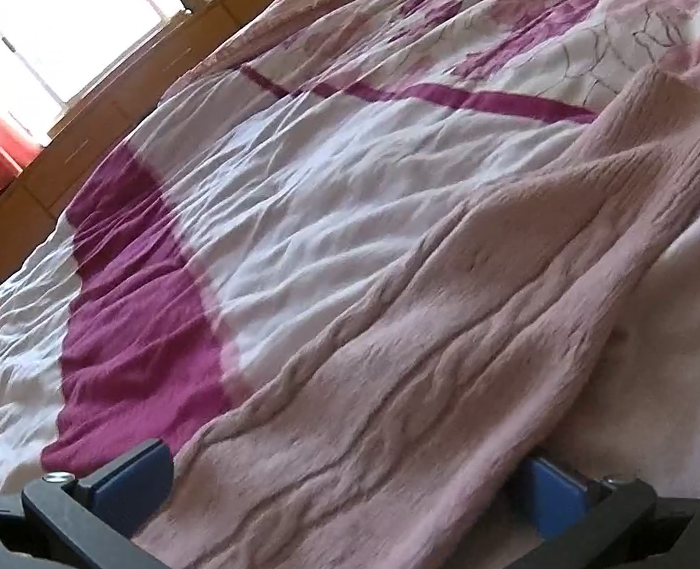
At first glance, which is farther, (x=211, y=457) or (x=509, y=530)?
(x=211, y=457)

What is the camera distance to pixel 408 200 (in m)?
0.250

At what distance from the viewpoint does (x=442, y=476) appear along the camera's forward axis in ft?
0.477

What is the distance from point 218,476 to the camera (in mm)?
201

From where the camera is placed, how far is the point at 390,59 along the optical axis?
451 mm

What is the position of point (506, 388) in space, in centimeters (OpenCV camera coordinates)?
(4.7, 3.1, 15.1)

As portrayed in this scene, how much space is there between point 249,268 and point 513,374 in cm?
22.2

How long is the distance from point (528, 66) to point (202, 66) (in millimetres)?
706

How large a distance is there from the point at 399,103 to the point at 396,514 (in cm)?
28.7

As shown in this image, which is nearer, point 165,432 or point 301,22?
point 165,432

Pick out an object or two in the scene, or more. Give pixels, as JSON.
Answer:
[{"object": "bedspread", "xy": [304, 164]}, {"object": "bright curtained window", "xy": [10, 3]}]

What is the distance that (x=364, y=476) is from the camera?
0.161m

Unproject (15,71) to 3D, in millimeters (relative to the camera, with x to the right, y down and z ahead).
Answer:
(-1734, -1157, 2170)

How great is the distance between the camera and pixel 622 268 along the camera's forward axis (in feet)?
0.484

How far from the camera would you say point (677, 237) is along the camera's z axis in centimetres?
14.4

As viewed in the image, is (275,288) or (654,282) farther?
(275,288)

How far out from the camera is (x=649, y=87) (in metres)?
0.176

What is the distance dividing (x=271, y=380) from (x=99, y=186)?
77.5 cm
